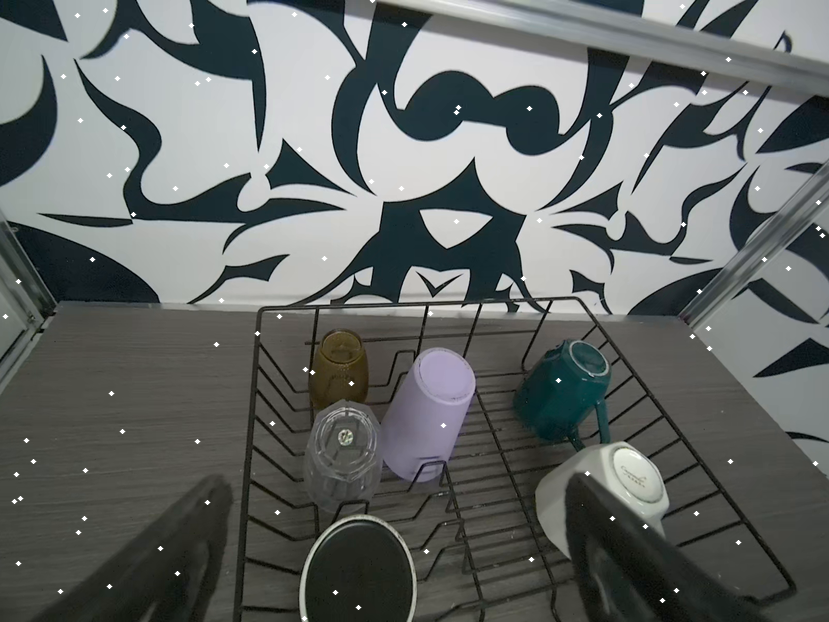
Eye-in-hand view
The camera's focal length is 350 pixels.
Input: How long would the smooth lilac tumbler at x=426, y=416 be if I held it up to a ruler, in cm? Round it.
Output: 15 cm.
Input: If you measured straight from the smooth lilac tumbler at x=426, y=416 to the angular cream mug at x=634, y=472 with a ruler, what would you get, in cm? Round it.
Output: 20 cm.
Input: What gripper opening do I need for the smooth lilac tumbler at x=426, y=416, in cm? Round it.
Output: 7 cm.
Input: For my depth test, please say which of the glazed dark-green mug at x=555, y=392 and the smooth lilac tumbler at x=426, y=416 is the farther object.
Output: The glazed dark-green mug.
